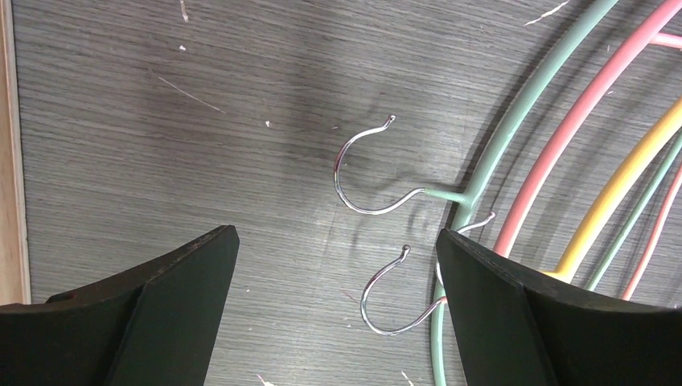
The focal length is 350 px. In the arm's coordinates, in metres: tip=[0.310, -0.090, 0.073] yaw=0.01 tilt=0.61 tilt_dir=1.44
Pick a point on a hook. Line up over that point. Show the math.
Hook: at (382, 128)
Spot straight below the gripper: (326, 198)
Error right in the picture ≈ 0.029 m
Error up in the picture ≈ 0.042 m
Picture right, in the arm's axes = (cos(yaw), sin(yaw)) = (cos(0.01), sin(0.01)) = (1.000, 0.010)
Picture up, in the arm's axes = (-sin(yaw), cos(yaw)) = (-0.010, 1.000)
Move = error right × picture right + error up × picture up = 0.029 × (1.000, 0.010) + 0.042 × (-0.010, 1.000) = (0.029, 0.042) m
New position = tip + move = (0.310, -0.090) + (0.029, 0.042) = (0.339, -0.048) m
Length of the move = √(0.029² + 0.042²) = 0.051 m
Lined up before moving (within 0.02 m)? 0.051 ≥ 0.02, so no
